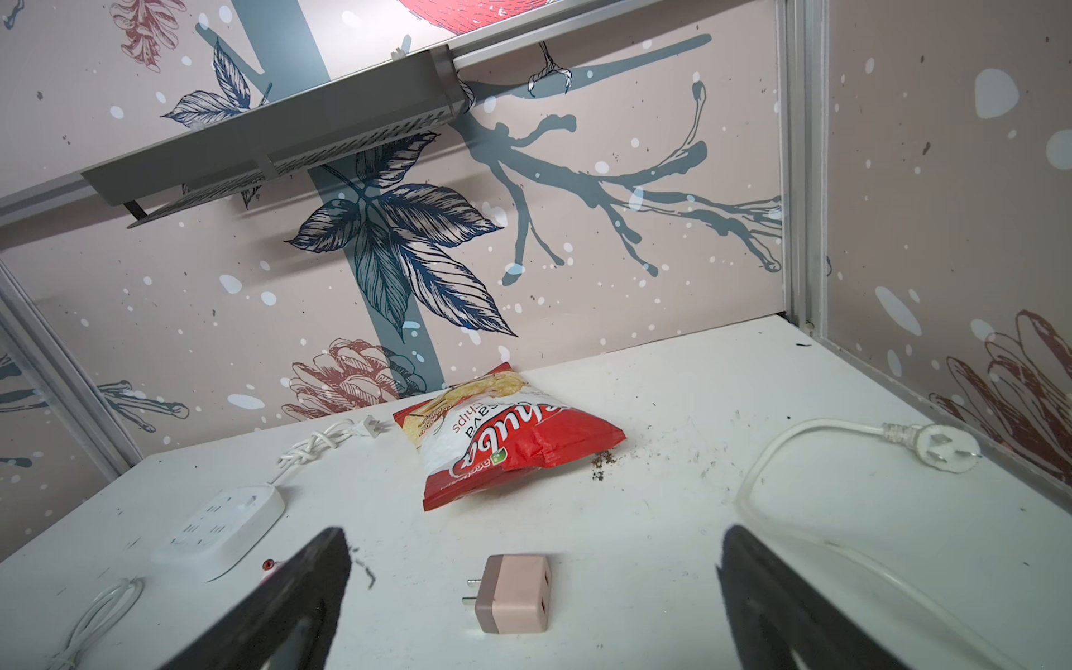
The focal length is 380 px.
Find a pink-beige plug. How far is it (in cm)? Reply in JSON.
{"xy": [511, 601], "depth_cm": 25.1}
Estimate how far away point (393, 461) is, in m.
0.48
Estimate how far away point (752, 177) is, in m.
0.52
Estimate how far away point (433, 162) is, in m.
0.54
